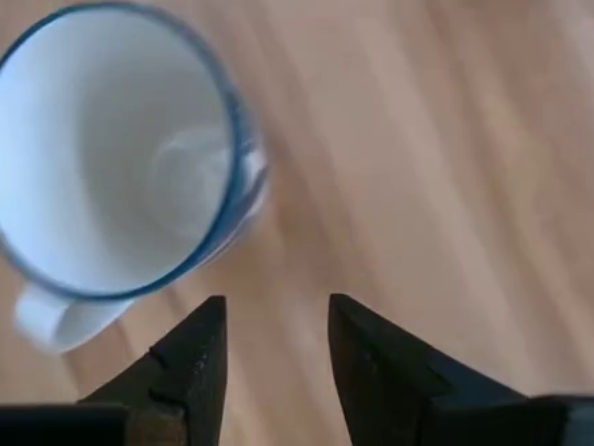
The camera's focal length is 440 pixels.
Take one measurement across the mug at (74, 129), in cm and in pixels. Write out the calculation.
Real size ≈ 8.3 cm
Endpoints: (16, 41), (174, 279)
Size in the image = √((174 - 16)² + (279 - 41)²) = 286 px
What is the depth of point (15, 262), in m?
0.133
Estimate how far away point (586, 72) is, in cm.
18.5
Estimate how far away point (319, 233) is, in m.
0.215
